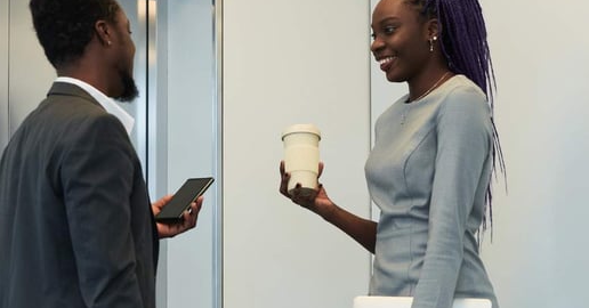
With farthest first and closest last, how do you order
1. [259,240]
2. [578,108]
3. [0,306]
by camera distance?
[259,240] > [578,108] > [0,306]

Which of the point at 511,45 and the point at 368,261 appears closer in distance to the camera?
the point at 511,45

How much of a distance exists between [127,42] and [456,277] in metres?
0.82

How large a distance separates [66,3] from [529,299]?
1813 mm

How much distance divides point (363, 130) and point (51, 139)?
2.23 m

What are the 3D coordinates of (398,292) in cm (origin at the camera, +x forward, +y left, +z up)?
(228, -23, -30)

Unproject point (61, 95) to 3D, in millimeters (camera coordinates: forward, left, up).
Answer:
(2042, 458, 116)

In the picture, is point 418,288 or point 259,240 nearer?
point 418,288

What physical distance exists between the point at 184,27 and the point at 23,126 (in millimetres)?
1899

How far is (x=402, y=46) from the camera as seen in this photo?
7.79 ft

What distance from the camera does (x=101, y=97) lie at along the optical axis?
6.79ft

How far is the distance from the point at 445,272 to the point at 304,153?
0.52 m

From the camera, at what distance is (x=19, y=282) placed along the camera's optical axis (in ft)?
6.35

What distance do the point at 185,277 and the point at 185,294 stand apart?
63 mm

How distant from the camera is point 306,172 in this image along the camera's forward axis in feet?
8.22

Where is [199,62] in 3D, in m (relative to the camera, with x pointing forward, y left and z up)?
(3.83, 0.35, 0.34)

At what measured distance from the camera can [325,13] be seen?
3.98 meters

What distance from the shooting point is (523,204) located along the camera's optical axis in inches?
128

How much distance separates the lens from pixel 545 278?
3166 mm

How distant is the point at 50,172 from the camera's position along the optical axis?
191 centimetres

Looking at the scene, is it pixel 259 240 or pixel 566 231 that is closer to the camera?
pixel 566 231

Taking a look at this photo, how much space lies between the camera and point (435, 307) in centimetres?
210

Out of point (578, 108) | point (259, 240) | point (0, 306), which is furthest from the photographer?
point (259, 240)
